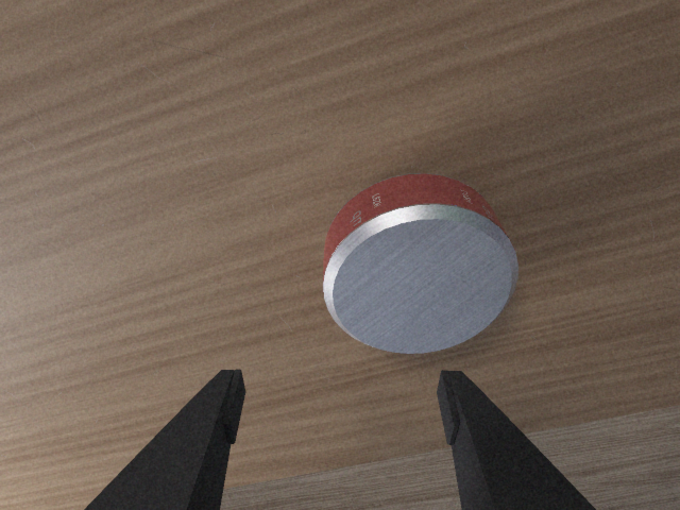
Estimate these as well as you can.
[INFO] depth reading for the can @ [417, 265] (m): 0.180
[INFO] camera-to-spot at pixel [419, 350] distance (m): 0.211
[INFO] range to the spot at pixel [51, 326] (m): 0.248
